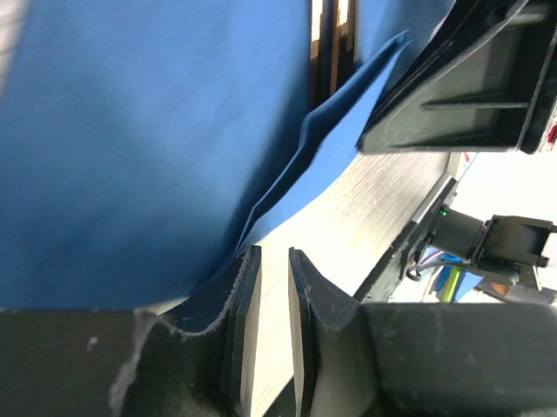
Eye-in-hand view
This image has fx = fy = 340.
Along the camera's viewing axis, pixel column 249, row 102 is 4.5 in out.
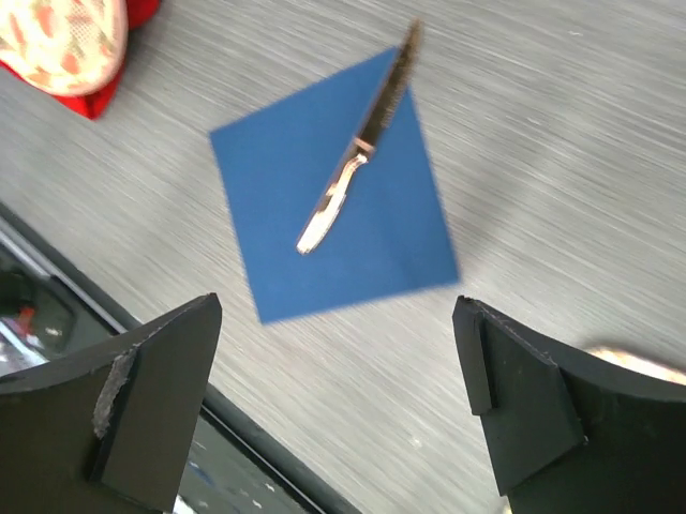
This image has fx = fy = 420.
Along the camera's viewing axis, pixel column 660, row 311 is 11.4 in out.
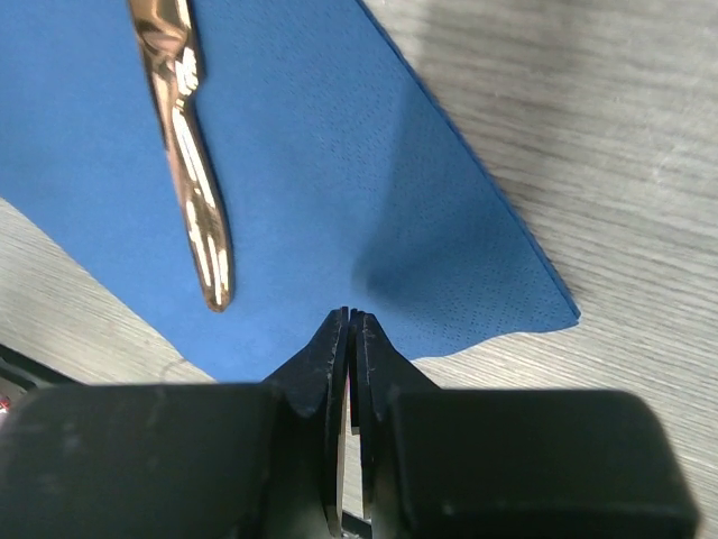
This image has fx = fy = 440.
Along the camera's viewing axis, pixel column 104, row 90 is 5.7 in out.
